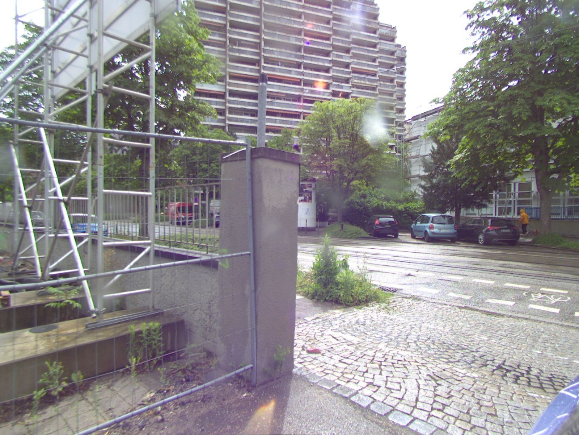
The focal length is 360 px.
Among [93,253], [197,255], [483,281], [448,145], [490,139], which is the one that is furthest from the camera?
[448,145]

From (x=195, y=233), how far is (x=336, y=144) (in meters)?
21.5

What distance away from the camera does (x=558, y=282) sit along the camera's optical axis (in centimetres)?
848

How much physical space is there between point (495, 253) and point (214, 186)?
1247 inches

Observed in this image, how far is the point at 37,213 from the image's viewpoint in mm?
8880

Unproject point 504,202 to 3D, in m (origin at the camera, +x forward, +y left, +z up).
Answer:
(30.34, -18.00, 1.17)

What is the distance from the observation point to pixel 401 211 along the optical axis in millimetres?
28740

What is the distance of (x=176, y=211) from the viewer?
442 cm

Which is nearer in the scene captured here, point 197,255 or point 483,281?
point 197,255

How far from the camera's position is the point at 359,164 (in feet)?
84.4

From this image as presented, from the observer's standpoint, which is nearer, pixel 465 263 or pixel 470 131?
pixel 465 263

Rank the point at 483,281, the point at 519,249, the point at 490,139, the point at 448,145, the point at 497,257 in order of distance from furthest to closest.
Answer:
the point at 448,145
the point at 490,139
the point at 519,249
the point at 497,257
the point at 483,281

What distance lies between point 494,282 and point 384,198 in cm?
2442

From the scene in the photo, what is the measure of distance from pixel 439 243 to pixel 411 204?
9.56 metres

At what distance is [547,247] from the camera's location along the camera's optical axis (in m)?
17.0

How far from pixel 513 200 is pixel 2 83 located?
35.6 meters

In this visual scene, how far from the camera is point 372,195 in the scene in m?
33.2

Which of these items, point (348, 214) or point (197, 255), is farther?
point (348, 214)

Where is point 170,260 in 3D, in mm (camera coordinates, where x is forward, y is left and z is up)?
(4187, 1392, -488)

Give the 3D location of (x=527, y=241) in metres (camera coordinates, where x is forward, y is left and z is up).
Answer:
(19.19, -12.55, -1.24)

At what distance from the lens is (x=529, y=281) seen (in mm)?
8710

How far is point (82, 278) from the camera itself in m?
6.40

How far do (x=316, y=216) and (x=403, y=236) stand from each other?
781 centimetres
